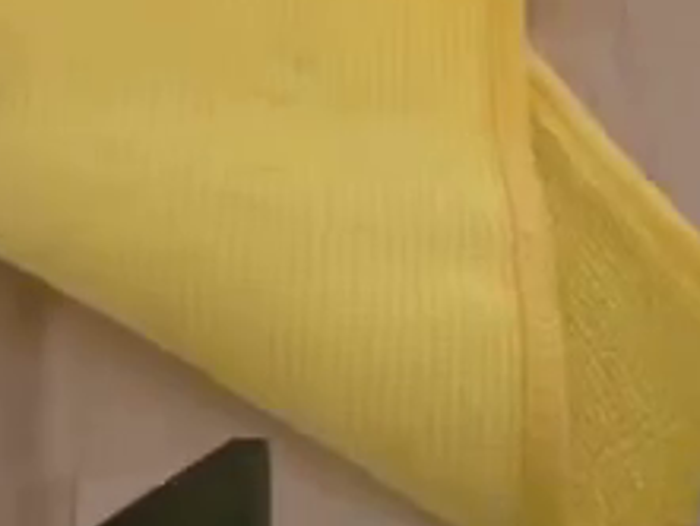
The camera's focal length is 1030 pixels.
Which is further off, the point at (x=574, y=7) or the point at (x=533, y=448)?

point at (x=574, y=7)

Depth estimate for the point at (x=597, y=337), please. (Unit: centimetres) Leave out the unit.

14.2

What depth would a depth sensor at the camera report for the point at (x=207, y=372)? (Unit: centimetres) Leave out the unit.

14.5

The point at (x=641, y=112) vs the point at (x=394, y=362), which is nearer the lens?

point at (x=394, y=362)

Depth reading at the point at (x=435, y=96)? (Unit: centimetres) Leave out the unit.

15.6

